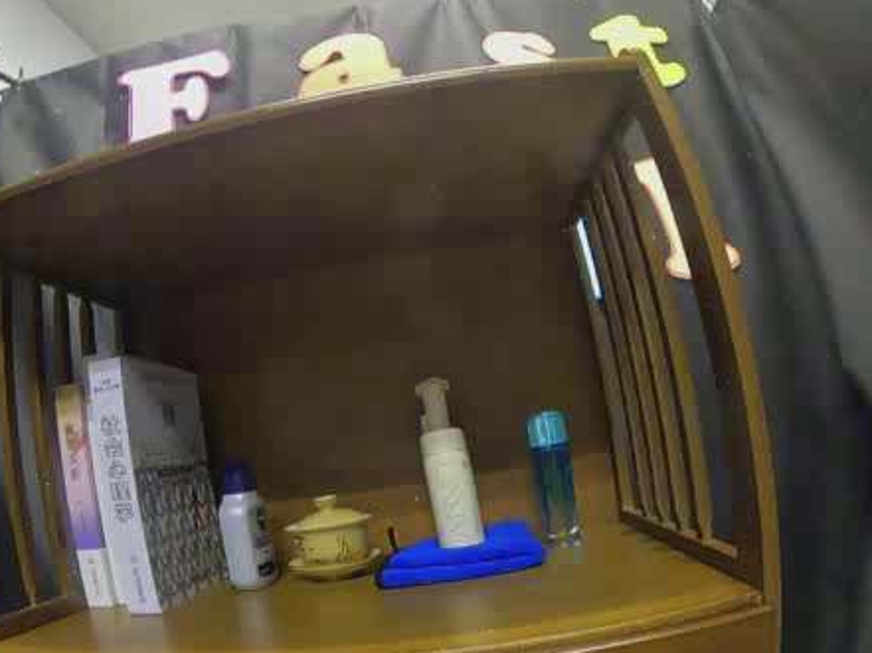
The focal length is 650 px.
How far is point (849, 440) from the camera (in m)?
0.921
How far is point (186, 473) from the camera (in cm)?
60.0
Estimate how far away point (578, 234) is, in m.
0.631
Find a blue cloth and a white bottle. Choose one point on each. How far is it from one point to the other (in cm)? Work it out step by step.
Blue cloth: pixel (426, 564), depth ≈ 51.7 cm
White bottle: pixel (443, 442), depth ≈ 60.0 cm
Difference across the image ≈ 11.4 cm
Depth difference = 60.0 - 51.7 = 8.3 cm
Straight-line distance = √(difference across the image² + depth difference²) = √(11.4² + 8.3²) = 14.1 cm
